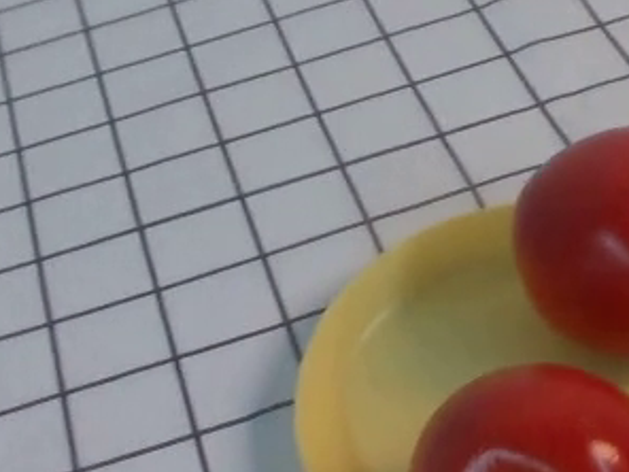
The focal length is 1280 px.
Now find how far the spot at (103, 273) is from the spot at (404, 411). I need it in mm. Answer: 151
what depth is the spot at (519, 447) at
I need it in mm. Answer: 366
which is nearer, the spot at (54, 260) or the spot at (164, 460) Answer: spot at (164, 460)
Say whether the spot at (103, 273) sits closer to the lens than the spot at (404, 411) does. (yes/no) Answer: No.
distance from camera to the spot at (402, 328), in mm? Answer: 494
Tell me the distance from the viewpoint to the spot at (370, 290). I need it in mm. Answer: 499
